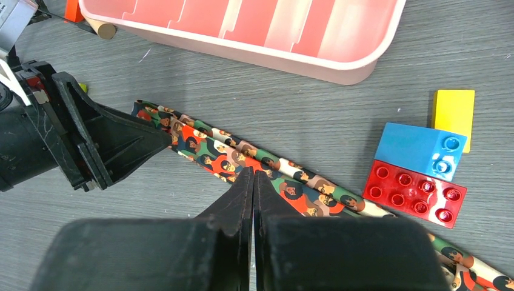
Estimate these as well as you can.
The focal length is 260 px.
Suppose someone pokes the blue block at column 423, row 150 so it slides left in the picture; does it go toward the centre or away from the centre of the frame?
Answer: toward the centre
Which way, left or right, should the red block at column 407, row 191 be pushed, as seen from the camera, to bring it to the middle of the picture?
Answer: left
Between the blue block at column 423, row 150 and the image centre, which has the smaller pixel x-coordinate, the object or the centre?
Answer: the centre
